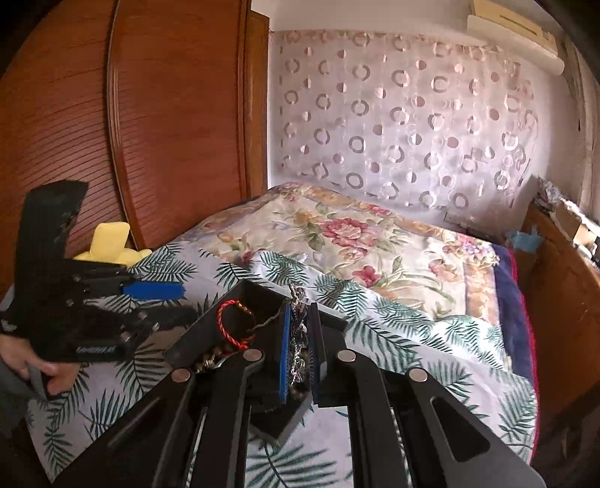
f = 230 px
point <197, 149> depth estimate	93.2 centimetres
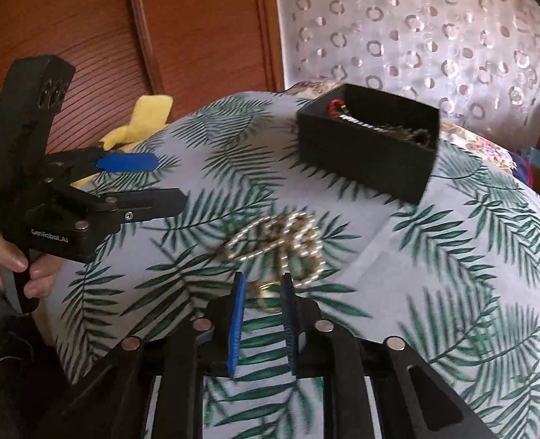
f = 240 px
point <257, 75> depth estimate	112.5 centimetres
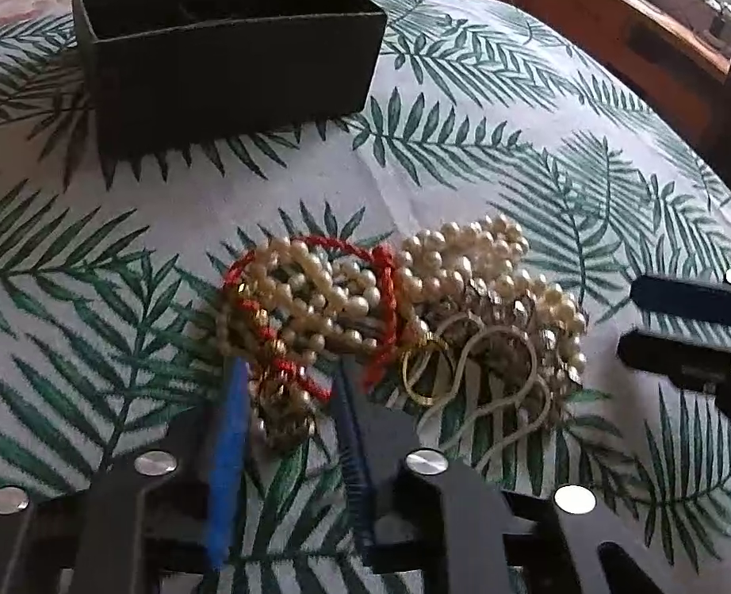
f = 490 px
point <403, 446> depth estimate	9.0 centimetres
